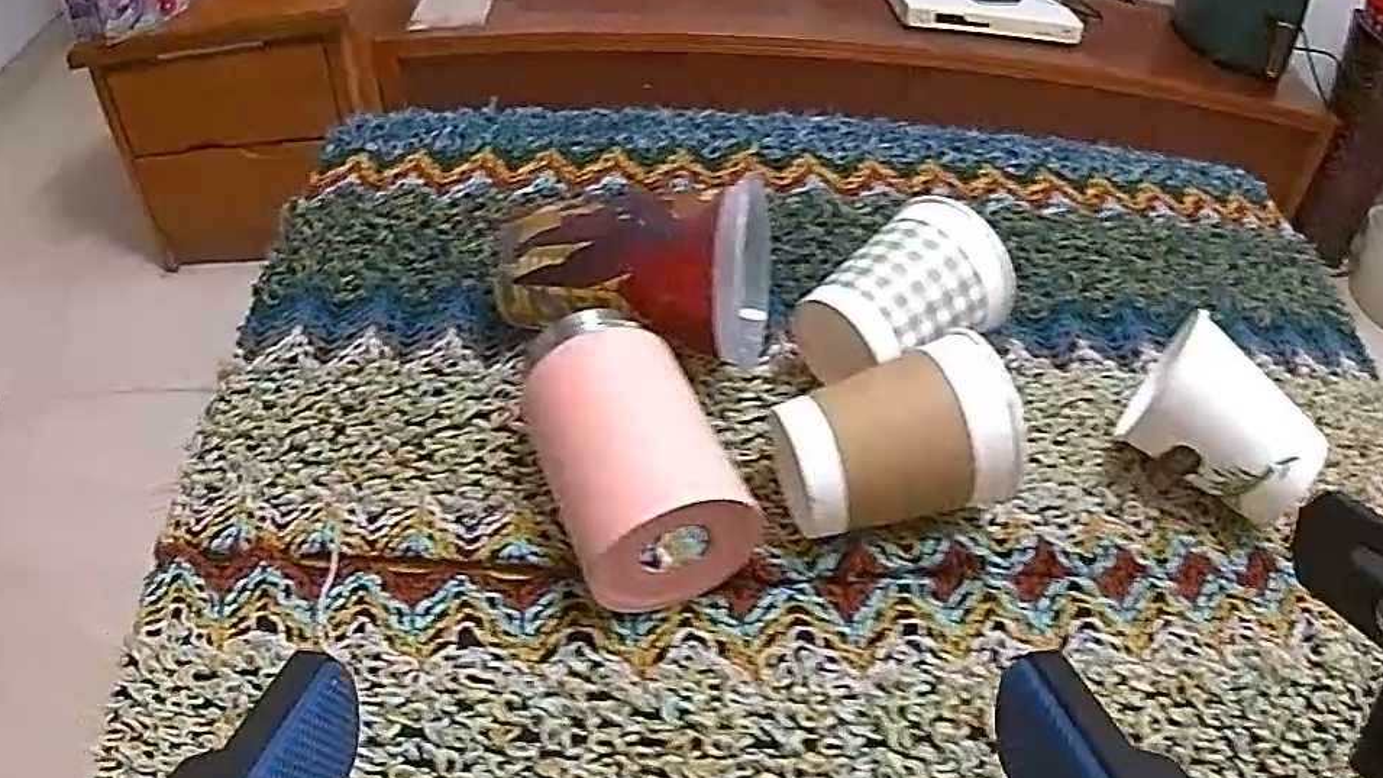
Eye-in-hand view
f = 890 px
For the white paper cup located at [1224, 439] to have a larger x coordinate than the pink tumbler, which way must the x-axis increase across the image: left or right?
right
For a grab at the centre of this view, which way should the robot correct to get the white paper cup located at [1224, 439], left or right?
right
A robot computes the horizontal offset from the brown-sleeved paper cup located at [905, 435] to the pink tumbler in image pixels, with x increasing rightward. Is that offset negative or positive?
negative
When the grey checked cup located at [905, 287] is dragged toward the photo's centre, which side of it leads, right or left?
left
